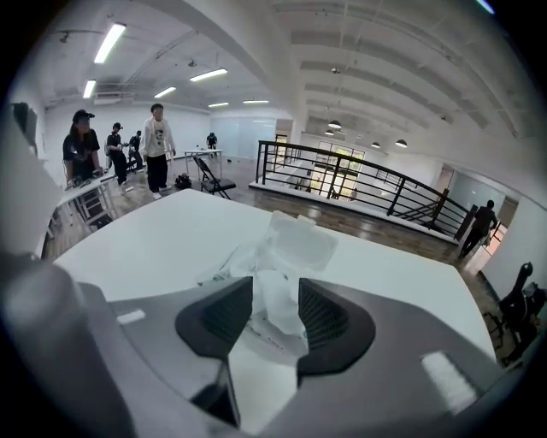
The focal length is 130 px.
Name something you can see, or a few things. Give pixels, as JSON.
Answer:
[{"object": "white wipe tuft", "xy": [276, 312]}]

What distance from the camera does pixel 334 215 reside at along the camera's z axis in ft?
6.932

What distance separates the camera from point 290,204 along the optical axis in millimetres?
2217

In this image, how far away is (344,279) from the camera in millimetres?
219

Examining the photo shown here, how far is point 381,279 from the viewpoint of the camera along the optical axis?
214mm

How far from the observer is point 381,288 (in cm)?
19.5

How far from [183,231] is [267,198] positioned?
6.955 ft

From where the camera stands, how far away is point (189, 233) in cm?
27.3

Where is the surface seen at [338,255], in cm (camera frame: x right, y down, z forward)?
(14.2, 9.3, 27.3)

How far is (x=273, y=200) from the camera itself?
2.297 m

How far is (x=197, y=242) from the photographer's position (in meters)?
0.253

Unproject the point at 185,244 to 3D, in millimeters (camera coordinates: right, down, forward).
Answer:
(-196, 63, 242)
